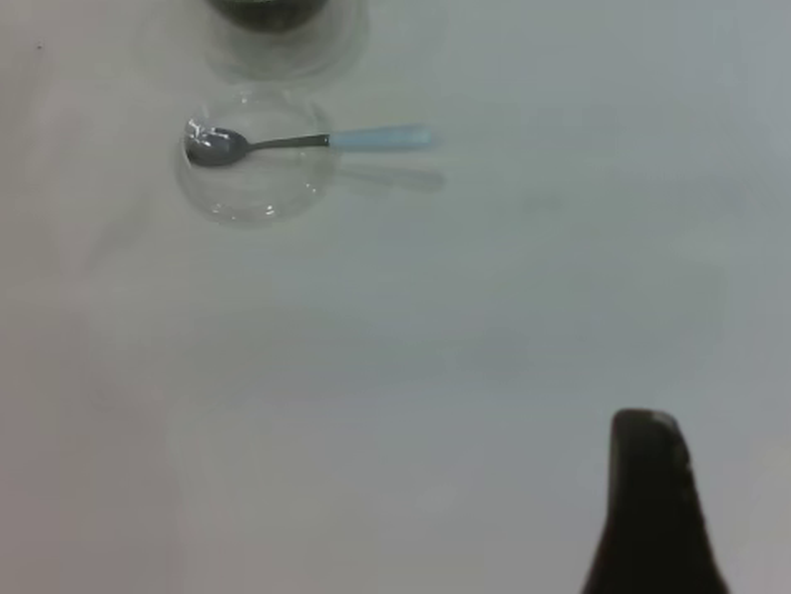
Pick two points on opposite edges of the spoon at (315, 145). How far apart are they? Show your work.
Physical size ≈ 13.5 cm
Edge pixels: (184, 147), (428, 145)
Apparent size = √((428 − 184)² + (147 − 145)²) = 244 px
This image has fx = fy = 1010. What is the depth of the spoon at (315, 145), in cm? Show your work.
Depth = focal length × physical size ÷ apparent size = 1010 × 13.5 ÷ 244 = 55.9 cm
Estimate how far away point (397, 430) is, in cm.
48.1
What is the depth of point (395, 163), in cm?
56.2
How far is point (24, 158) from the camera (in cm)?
56.6
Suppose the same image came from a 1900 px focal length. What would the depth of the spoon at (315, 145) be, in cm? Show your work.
Depth = focal length × physical size ÷ apparent size = 1900 × 13.5 ÷ 244 = 105.1 cm
